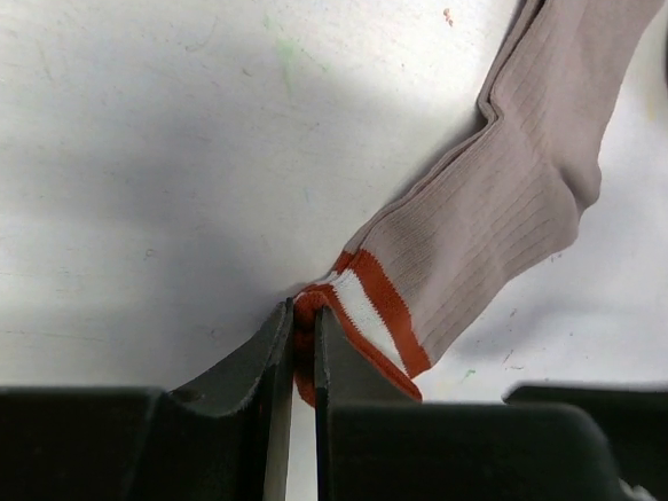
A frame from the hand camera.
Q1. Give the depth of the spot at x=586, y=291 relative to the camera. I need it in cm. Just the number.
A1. 27.3

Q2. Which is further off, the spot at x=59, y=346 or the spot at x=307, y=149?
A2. spot at x=307, y=149

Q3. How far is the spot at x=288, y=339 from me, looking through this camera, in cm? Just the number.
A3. 10.8

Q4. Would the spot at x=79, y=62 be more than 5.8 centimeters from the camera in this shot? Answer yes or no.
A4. yes

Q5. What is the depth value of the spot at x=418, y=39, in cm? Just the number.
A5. 15.0

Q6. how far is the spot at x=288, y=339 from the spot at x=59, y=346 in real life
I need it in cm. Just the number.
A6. 6.2

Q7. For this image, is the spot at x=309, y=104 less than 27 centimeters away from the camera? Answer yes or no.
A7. yes

